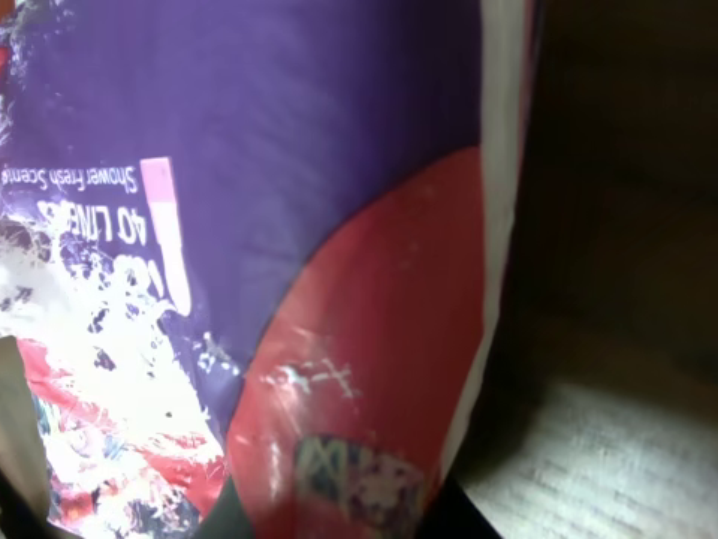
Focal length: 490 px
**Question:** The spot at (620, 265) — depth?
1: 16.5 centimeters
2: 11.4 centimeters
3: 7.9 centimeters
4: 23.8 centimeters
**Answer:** 3

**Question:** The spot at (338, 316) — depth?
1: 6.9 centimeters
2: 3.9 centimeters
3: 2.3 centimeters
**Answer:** 1

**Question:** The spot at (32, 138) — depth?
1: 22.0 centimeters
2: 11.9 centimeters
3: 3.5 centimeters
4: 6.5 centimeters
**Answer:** 2

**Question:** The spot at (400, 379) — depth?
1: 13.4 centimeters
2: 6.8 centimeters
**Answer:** 2

